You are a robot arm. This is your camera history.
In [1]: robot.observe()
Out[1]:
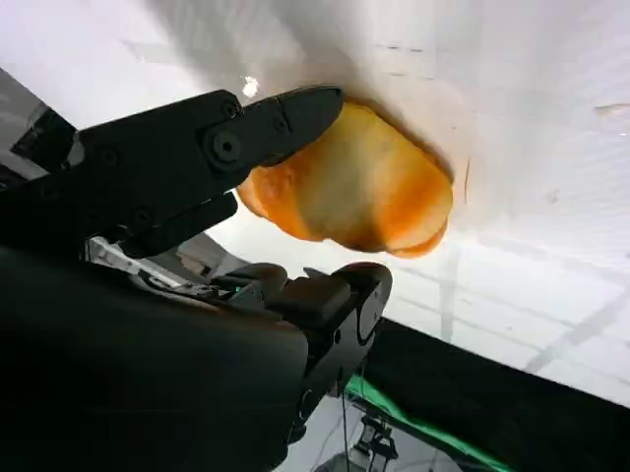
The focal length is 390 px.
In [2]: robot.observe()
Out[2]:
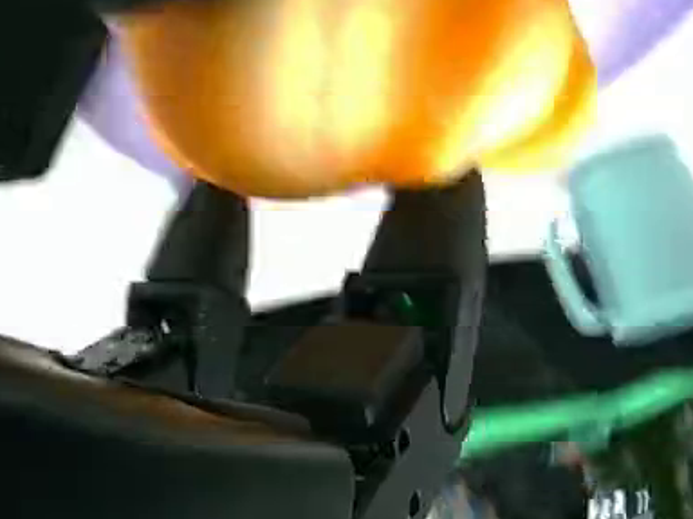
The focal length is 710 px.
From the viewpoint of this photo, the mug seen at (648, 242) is 0.373 meters away.
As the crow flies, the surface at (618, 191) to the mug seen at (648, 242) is 0.032 meters.
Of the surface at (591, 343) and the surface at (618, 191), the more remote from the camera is the surface at (591, 343).
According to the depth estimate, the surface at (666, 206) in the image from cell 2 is 0.376 meters from the camera.
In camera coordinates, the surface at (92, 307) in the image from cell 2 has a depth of 0.407 meters.
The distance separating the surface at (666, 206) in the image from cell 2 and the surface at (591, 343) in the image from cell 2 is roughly 0.550 meters.
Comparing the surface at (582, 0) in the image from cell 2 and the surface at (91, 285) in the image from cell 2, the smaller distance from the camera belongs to the surface at (582, 0) in the image from cell 2.
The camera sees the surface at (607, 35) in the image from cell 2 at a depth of 0.250 meters.
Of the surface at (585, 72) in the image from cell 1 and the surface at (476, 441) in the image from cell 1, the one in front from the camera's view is the surface at (585, 72) in the image from cell 1.
